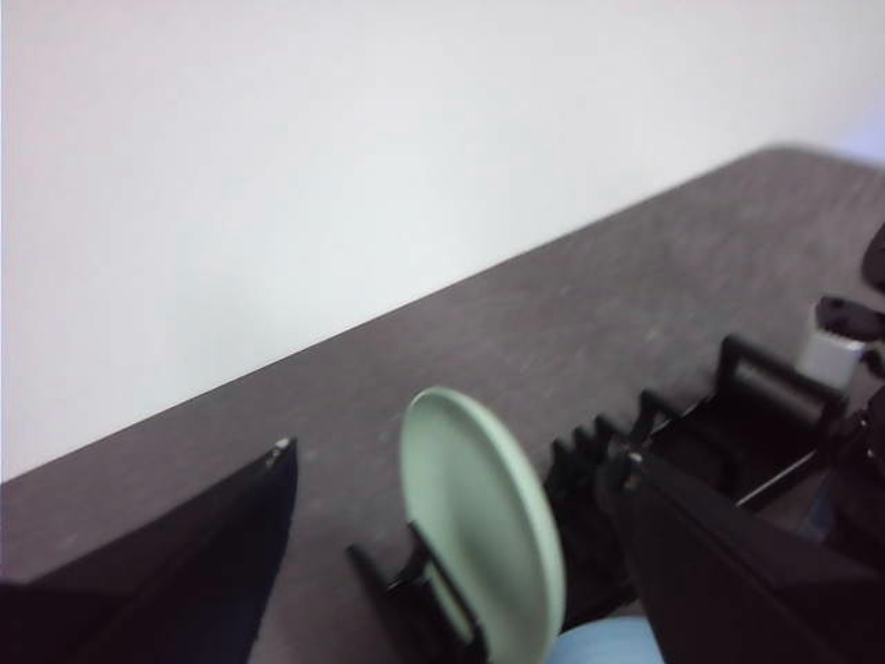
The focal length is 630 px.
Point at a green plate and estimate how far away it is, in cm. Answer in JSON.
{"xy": [472, 487], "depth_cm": 46.5}
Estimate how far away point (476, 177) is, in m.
0.858
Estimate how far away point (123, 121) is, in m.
0.629
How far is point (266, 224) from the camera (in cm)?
74.6
